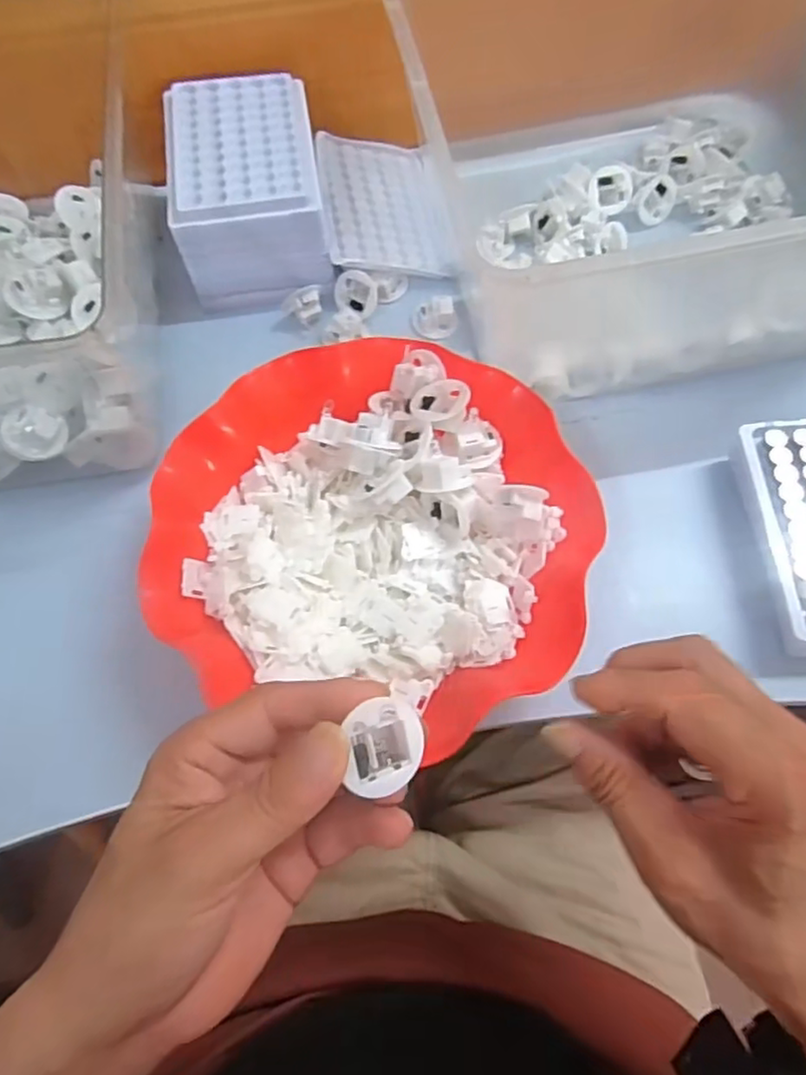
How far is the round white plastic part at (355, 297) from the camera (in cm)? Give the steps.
Endpoints: (355, 269), (355, 317)
Actual span: about 3.4 cm
Span in pixels = 317 - 269 = 48 px
Focal length: about 640 px
Distance from the camera = focal length * actual span / span in pixels = 640 * 3.4 / 48 = 45.3 cm
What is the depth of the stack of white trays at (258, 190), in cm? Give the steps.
Endpoints: (247, 76), (247, 304)
Actual span: about 16.1 cm
Span in pixels = 304 - 76 = 228 px
Distance from the camera = focal length * actual span / span in pixels = 640 * 16.1 / 228 = 45.2 cm
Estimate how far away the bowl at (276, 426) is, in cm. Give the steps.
Endpoints: (142, 550), (600, 550)
Actual span: about 25.3 cm
Span in pixels = 600 - 142 = 458 px
Distance from the camera = focal length * actual span / span in pixels = 640 * 25.3 / 458 = 35.4 cm
